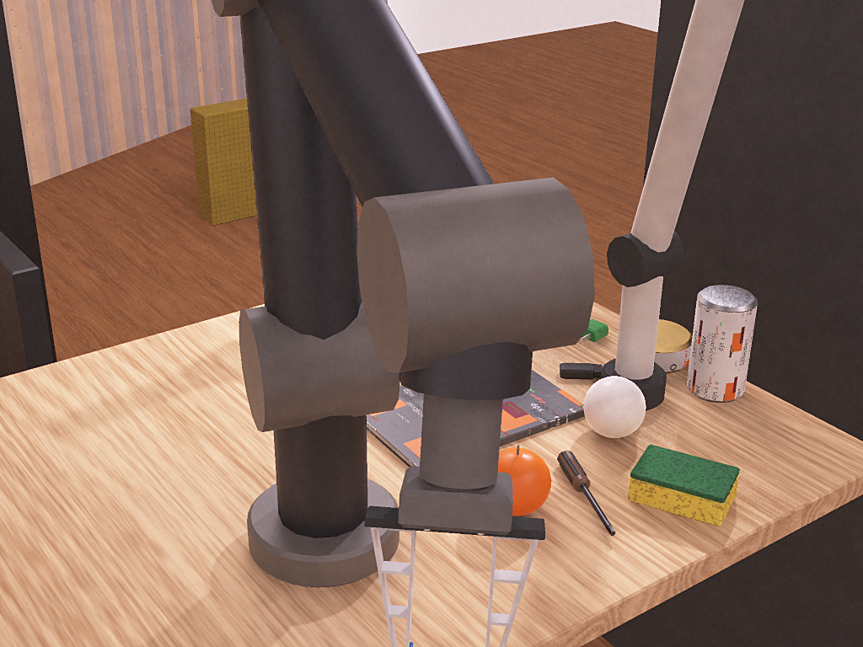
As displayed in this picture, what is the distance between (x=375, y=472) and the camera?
1217mm

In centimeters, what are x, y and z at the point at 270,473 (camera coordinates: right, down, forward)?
(-16.6, 15.5, 121.2)

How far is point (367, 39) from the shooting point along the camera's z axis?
2.586 ft

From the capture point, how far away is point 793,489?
1197 millimetres

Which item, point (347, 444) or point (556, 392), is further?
point (556, 392)

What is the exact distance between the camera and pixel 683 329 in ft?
4.71

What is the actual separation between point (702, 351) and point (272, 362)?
1.872 feet

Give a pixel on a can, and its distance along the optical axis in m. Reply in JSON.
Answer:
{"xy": [721, 343], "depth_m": 1.311}

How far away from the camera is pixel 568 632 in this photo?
1009mm

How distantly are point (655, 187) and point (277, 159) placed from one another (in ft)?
1.48

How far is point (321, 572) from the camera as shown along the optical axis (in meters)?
1.04

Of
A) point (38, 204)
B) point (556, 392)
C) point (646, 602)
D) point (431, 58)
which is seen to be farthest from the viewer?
point (431, 58)

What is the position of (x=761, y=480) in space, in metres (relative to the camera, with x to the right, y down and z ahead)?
(0.339, 0.161, 1.210)

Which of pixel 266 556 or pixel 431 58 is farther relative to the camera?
pixel 431 58

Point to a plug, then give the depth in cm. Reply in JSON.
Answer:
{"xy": [580, 371], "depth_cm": 138.8}

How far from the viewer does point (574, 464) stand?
1.20 meters

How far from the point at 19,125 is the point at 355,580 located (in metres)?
2.09

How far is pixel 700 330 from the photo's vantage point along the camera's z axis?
132.3 centimetres

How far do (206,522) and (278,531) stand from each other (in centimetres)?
10.4
